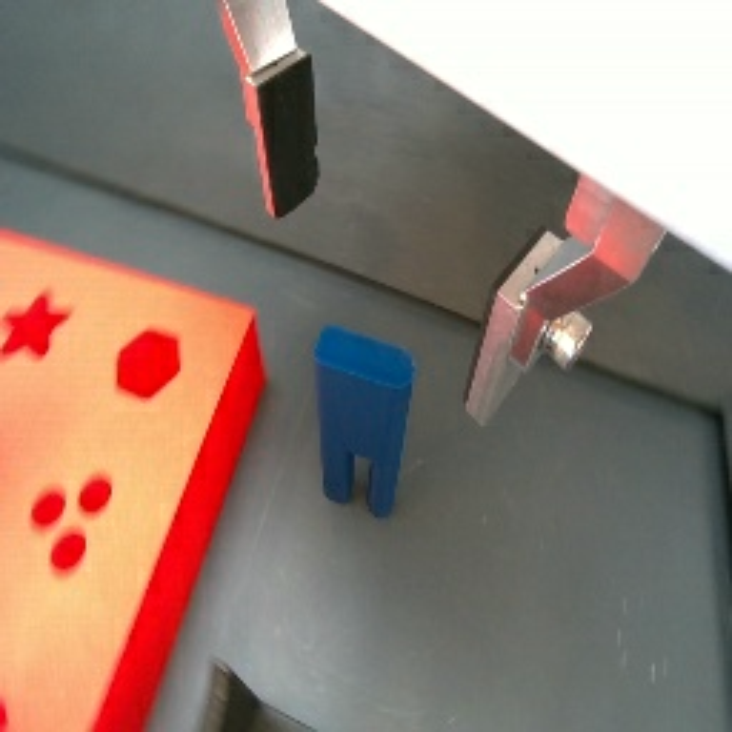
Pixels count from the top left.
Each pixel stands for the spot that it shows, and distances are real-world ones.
| the spot at pixel x=550, y=559 → the spot at pixel x=310, y=310 length | 19.3 cm |
| straight-line distance the spot at pixel x=418, y=364 to the spot at pixel x=584, y=656 | 15.3 cm |
| which nearer the spot at pixel x=393, y=481 or the spot at pixel x=384, y=333 | the spot at pixel x=393, y=481 |
| the spot at pixel x=418, y=364 depth (from camera) | 30.0 cm |
